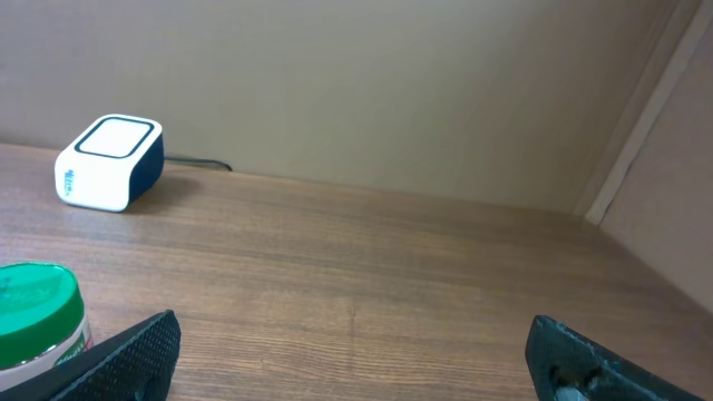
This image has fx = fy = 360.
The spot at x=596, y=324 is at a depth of forty-two centimetres.
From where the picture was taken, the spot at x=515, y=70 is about fifty-eight centimetres away.
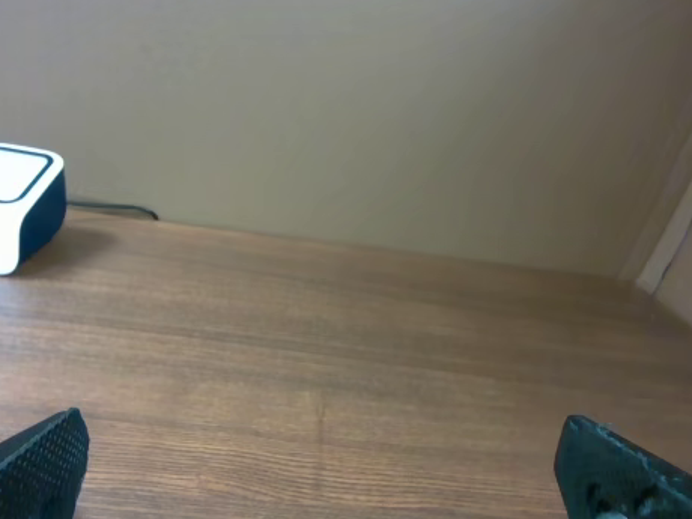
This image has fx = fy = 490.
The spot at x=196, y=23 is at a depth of fifty-one centimetres.
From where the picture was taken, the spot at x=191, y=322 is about forty-three centimetres away.
